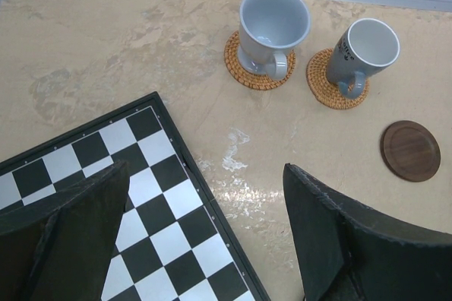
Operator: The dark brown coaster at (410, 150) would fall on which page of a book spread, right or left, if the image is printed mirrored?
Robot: left
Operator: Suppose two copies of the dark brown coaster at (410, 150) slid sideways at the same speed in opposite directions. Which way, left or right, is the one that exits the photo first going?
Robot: right
